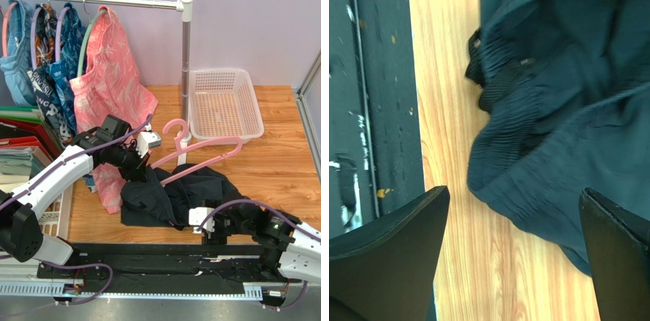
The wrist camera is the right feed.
Measure the sideways offset of the shorts seen at (607, 100) from the jaws. Answer: right: 63 mm
Along the approach axis only, how far from the fingertips to the shorts seen at (607, 100)? Answer: 71 mm
